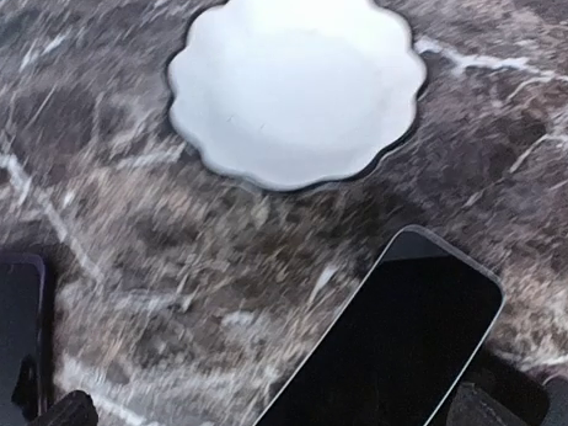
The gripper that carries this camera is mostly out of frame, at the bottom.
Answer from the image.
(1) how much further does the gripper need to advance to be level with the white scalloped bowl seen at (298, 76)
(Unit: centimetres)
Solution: 19.5
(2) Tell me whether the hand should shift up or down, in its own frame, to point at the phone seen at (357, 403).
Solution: down
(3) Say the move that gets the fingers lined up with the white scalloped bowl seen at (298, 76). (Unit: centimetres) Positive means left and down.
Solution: (-1.4, -5.2)
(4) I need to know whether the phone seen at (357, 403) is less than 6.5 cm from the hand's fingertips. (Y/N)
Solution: N
